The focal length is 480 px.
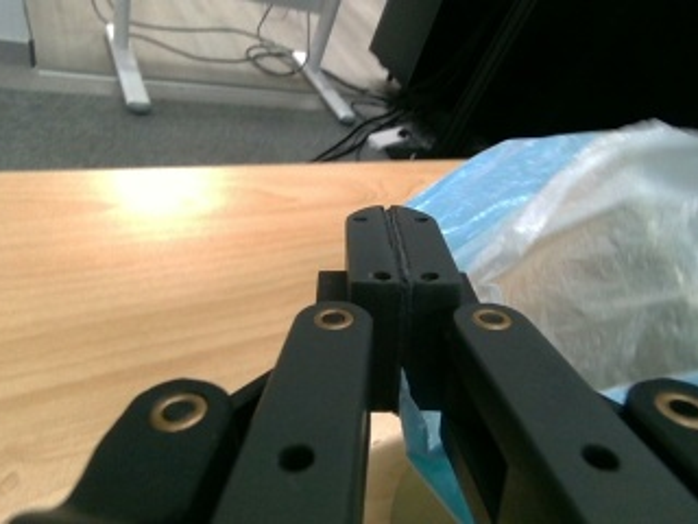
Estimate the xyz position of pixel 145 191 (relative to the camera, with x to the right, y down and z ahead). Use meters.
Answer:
(-0.145, -0.051, 0.340)

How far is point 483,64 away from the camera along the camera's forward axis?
147.6 cm

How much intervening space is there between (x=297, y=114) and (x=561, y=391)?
1789 mm

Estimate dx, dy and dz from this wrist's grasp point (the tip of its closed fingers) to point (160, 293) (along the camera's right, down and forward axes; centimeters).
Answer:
(-11.9, 2.4, 17.7)

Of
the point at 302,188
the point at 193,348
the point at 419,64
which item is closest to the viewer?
the point at 193,348

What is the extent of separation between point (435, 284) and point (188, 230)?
27.4 cm

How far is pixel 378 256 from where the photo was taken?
0.319 feet

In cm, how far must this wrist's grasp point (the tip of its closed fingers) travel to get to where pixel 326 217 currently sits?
28.5

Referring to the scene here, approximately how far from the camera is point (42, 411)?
22.0 cm

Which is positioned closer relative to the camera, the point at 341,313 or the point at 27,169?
the point at 341,313

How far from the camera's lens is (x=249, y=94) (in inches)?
67.55

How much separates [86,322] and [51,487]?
86mm

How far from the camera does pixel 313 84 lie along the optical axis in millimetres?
1932

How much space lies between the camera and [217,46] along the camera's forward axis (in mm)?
1888

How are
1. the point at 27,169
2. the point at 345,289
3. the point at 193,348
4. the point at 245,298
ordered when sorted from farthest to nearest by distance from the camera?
the point at 27,169 > the point at 245,298 > the point at 193,348 > the point at 345,289

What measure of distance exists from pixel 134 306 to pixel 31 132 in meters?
1.21

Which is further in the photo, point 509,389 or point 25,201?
point 25,201

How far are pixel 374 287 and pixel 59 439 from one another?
0.655 ft

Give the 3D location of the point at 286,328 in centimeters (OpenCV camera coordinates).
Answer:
(-3.9, 4.2, 29.8)

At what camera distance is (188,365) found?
25.9 cm

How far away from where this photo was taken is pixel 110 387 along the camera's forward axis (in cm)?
23.7

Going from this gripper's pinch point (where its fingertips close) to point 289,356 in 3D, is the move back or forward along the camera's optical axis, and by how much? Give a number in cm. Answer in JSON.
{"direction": "back", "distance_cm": 3.9}

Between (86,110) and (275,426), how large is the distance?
5.101 feet

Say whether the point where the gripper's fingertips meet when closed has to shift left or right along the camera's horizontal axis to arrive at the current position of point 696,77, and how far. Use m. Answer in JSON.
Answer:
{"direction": "right", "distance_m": 0.818}

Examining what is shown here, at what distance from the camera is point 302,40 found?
2.19m

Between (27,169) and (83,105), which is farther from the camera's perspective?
(83,105)

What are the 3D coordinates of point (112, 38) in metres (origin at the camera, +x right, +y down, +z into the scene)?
(-0.785, -0.743, 1.575)
